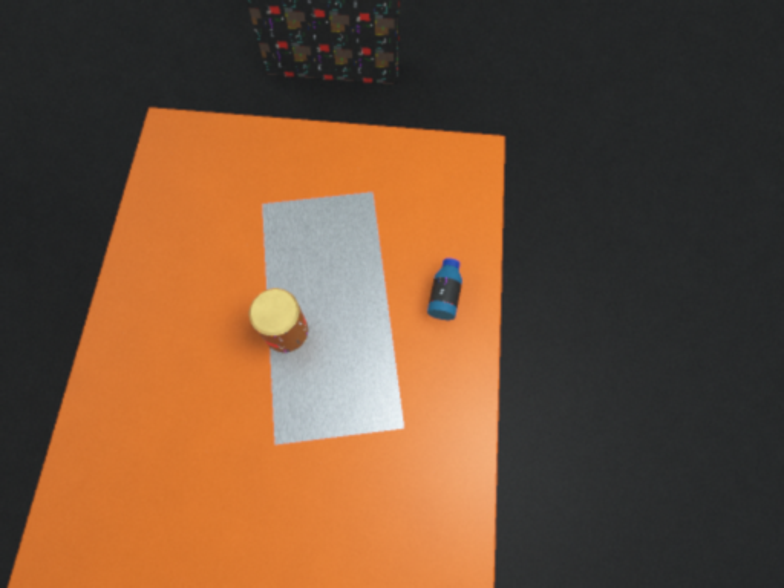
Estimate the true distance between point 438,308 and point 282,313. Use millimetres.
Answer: 246
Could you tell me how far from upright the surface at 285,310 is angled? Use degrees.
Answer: 90
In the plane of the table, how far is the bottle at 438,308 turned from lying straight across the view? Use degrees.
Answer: 78
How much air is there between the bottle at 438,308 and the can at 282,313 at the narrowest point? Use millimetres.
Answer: 196
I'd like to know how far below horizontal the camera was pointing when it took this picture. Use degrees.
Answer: 70
